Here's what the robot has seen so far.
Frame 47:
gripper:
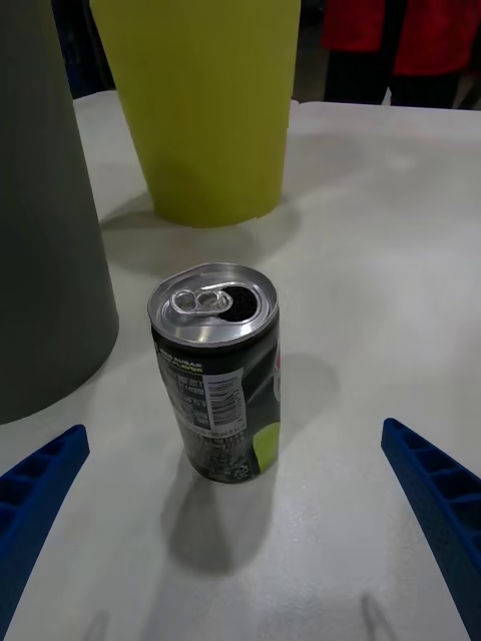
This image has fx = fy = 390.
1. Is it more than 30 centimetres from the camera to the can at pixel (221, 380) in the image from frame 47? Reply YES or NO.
NO
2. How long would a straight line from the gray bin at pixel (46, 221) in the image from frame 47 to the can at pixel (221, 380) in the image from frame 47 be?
about 13.4 centimetres
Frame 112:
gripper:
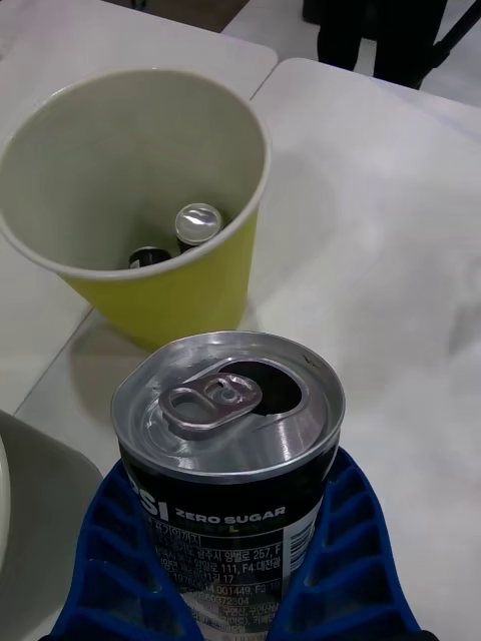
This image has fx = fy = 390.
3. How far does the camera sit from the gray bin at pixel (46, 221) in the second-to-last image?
about 20.8 centimetres
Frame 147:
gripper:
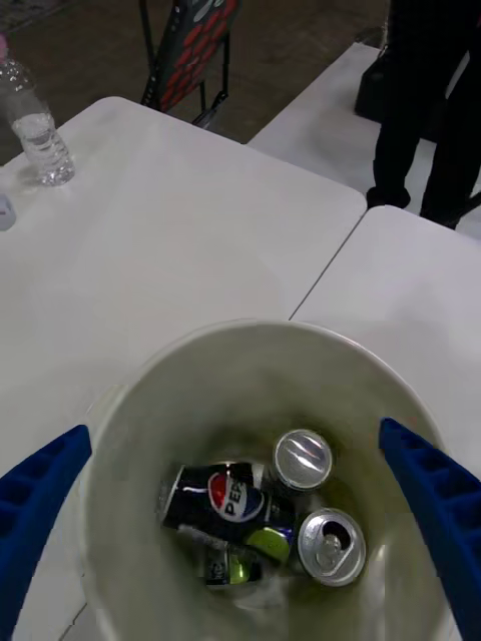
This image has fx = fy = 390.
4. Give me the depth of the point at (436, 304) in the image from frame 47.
about 30.5 centimetres
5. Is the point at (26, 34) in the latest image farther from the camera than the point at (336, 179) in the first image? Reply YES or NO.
YES
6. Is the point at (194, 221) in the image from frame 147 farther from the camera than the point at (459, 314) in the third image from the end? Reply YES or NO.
YES
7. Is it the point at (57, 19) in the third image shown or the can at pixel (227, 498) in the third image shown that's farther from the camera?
the point at (57, 19) in the third image shown
